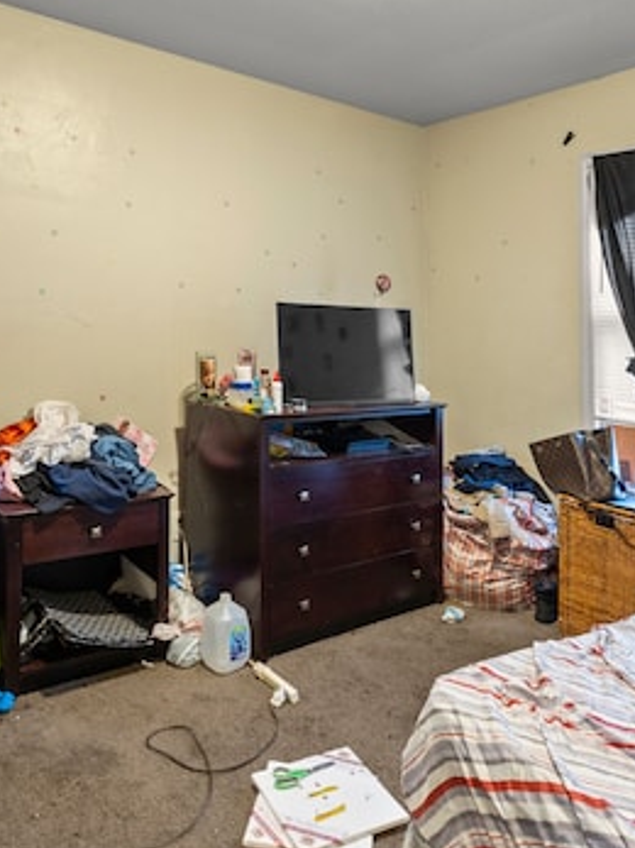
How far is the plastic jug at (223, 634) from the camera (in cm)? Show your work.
Edges: (226, 593), (226, 674)
True size ≈ 29.3 cm
Size in pixels = 674 - 593 = 81 px
Focal length ≈ 700 px
Depth = focal length × true size / size in pixels = 700 × 29.3 / 81 = 253.2 cm
